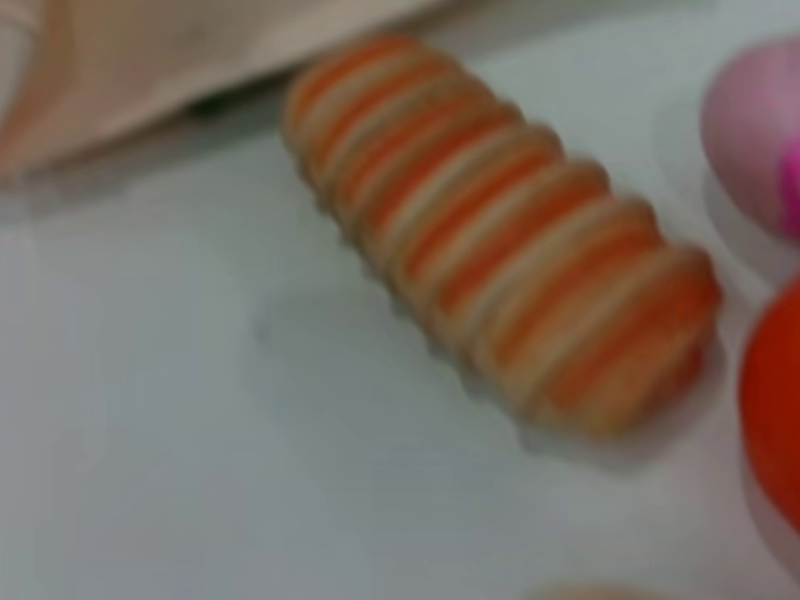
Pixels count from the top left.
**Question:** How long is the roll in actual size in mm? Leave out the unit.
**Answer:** 143

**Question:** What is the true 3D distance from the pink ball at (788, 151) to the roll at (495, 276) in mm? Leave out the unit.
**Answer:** 77

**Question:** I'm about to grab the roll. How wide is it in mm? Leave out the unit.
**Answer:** 61

